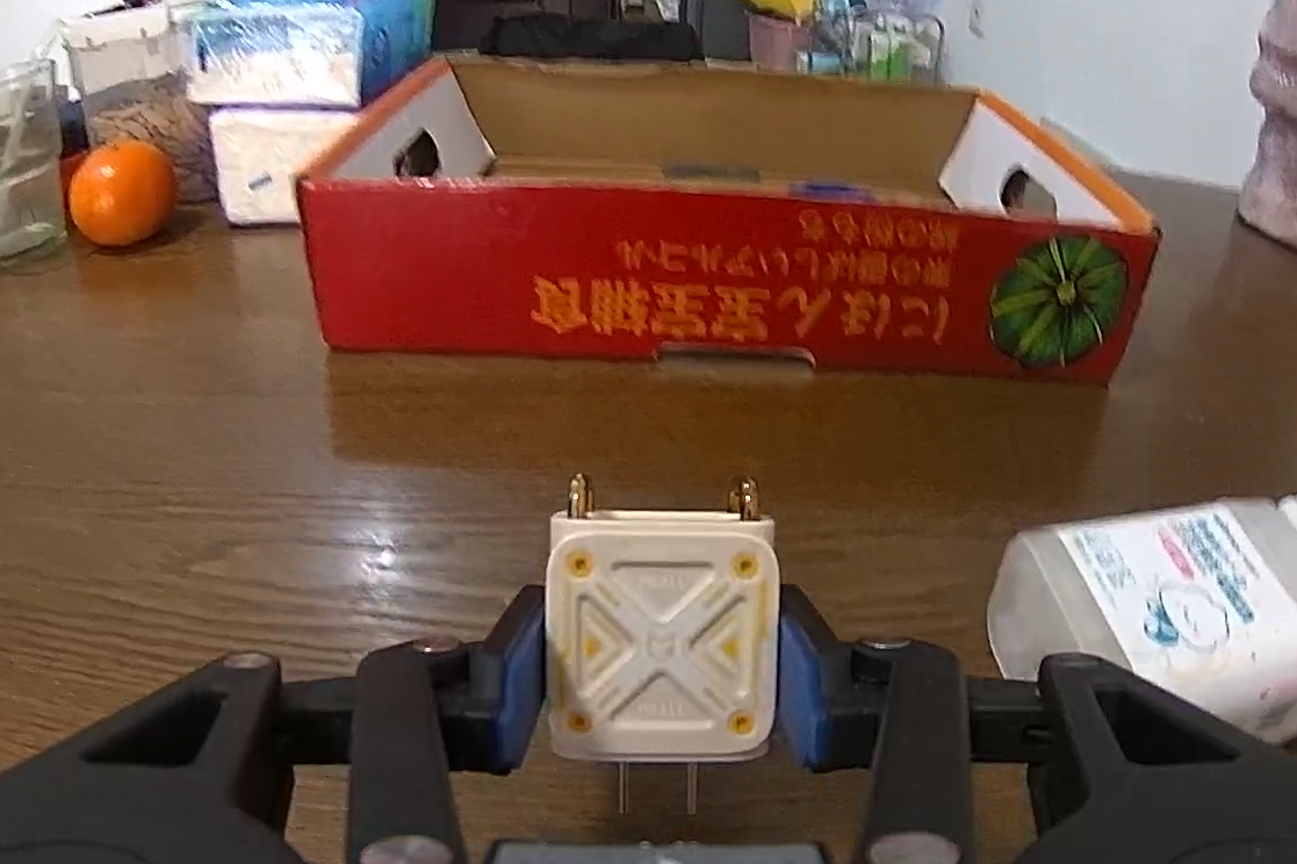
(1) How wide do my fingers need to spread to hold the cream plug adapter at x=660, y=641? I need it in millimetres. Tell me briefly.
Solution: In reality, the cream plug adapter at x=660, y=641 is 34mm wide.
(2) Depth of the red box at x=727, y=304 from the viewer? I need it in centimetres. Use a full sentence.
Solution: Along the camera's viewing axis, the red box at x=727, y=304 is 31.4cm out.
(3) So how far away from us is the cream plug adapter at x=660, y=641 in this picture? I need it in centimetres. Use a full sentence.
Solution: The camera sees the cream plug adapter at x=660, y=641 at a depth of 12.4cm.
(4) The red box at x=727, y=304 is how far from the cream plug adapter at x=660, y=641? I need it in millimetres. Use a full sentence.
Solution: A string stretched from the cream plug adapter at x=660, y=641 to the red box at x=727, y=304 would measure 203mm.
